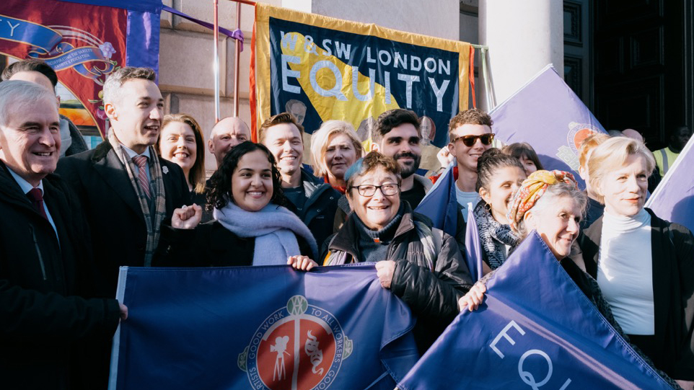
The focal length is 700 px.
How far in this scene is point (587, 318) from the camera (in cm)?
273

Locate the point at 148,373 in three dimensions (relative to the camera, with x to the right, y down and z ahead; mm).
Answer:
(-793, 713, 2842)

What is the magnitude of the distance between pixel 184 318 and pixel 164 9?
9.97ft

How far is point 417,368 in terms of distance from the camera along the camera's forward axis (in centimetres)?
262

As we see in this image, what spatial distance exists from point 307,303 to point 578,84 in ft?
23.3

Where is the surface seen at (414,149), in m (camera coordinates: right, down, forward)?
(0.39, -0.26, 4.09)

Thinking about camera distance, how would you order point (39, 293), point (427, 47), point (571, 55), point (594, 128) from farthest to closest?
point (571, 55)
point (427, 47)
point (594, 128)
point (39, 293)

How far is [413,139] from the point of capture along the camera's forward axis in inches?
162

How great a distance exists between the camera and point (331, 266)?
9.95 ft

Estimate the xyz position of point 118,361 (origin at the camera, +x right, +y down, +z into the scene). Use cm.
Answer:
(-89, 65, 279)

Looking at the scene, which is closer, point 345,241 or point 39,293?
point 39,293

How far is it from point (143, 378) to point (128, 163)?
1.02 m

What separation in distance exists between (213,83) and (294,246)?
2919 millimetres

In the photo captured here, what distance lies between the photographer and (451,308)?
9.37 feet

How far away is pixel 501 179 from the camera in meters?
3.45

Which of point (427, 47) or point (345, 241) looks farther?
point (427, 47)

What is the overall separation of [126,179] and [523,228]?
1.79m

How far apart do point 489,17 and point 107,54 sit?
11.0 feet

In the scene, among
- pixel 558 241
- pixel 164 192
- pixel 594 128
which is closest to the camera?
pixel 558 241

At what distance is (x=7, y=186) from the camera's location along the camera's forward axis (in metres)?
2.40

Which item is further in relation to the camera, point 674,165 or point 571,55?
point 571,55

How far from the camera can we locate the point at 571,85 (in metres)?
9.10

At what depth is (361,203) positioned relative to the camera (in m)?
3.18
